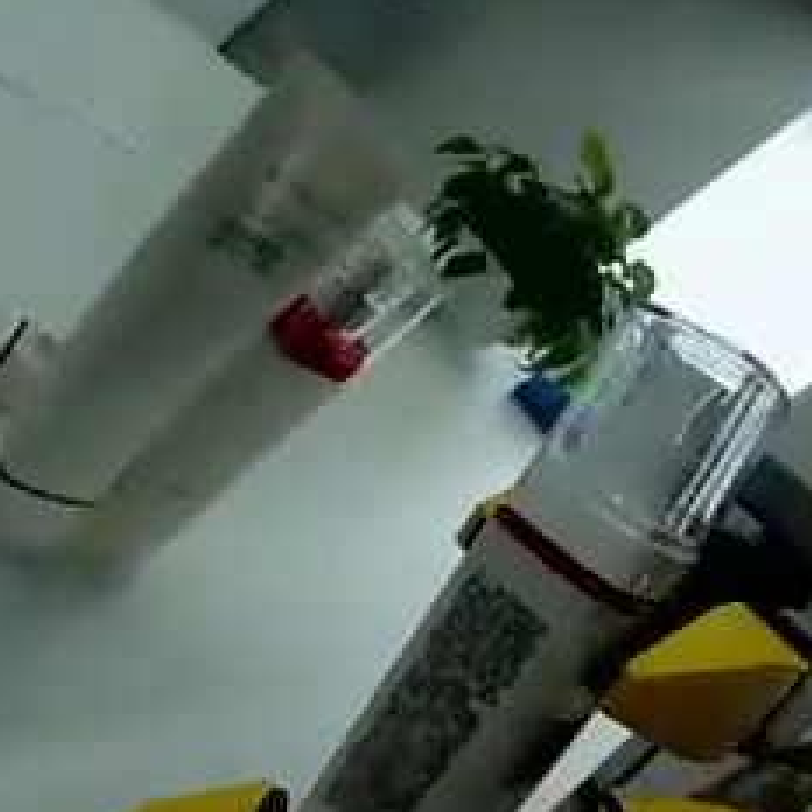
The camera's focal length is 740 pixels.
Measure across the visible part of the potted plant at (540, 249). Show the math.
True size ≈ 30.7 cm
Endpoints: (536, 165), (546, 371)
Apparent size = √((546 - 536)² + (371 - 165)²) = 206 px
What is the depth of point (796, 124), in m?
2.317
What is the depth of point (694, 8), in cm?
250.0
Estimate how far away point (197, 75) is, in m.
0.871
